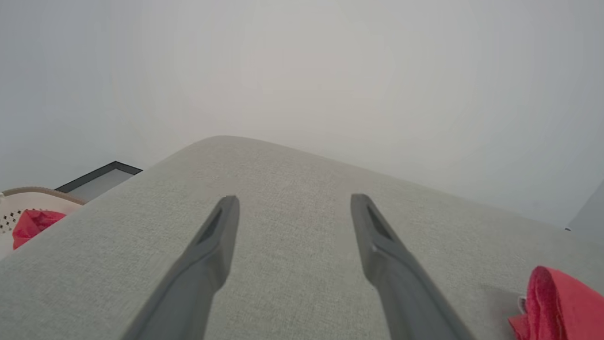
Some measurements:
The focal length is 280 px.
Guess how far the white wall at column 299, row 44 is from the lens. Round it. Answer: About 59 centimetres.
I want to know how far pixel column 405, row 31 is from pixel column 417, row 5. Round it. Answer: Just about 5 centimetres.
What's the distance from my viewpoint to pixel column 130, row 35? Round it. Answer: Roughly 68 centimetres from the viewpoint.
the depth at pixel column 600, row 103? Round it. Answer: Estimated at 51 centimetres.
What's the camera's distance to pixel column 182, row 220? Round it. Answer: About 31 centimetres.
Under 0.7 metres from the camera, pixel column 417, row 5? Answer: yes
